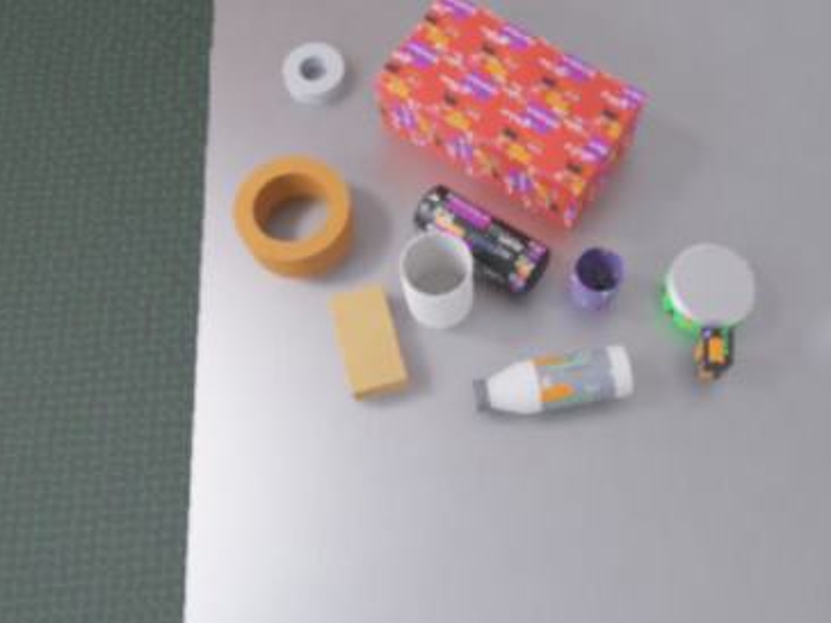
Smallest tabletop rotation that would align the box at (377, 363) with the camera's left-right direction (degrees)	75
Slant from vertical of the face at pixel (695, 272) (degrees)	90
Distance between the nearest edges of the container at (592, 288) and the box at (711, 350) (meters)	0.089
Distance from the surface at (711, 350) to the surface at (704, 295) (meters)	0.064
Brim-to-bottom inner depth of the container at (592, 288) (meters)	0.052
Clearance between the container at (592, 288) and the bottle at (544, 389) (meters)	0.044
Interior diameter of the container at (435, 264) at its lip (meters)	0.062
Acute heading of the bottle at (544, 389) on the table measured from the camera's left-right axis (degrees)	9
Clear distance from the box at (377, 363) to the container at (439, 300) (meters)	0.020
